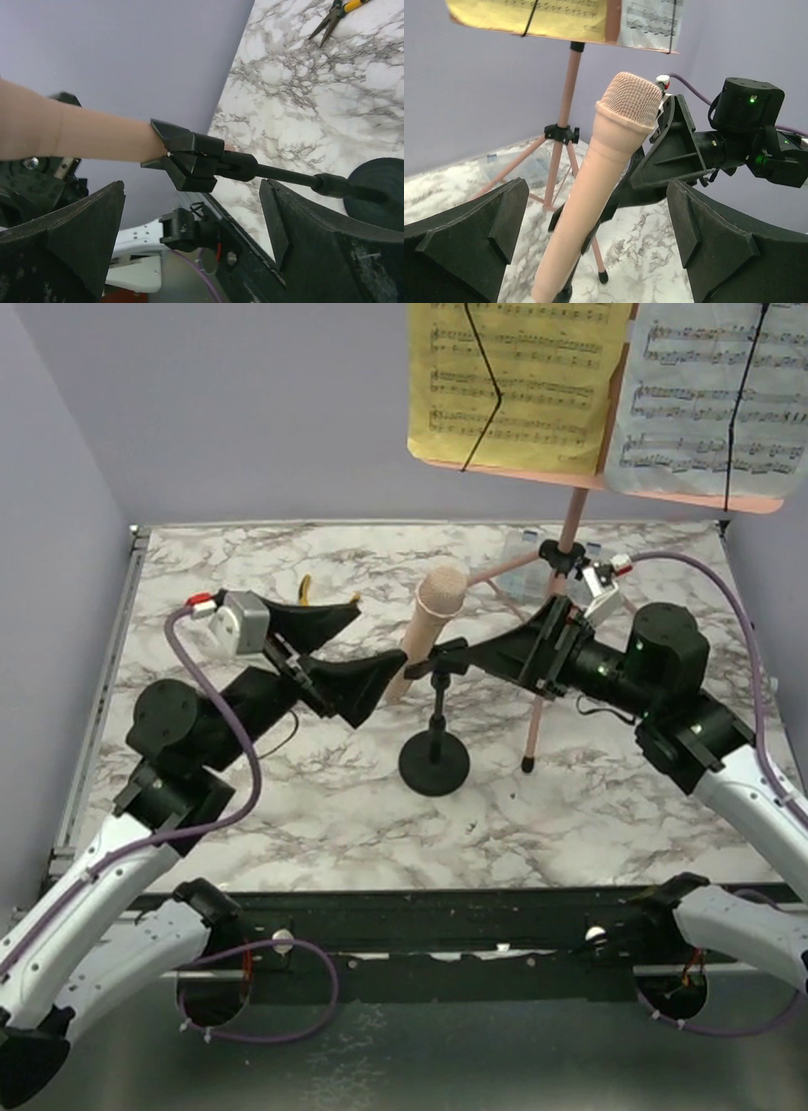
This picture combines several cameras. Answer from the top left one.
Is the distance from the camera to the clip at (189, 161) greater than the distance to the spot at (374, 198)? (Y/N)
N
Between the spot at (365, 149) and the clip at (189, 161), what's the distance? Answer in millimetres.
324
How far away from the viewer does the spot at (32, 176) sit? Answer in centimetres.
26.6
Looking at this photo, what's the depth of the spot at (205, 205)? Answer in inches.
27.5
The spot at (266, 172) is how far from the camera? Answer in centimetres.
21.3
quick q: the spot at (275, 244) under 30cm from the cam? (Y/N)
Y
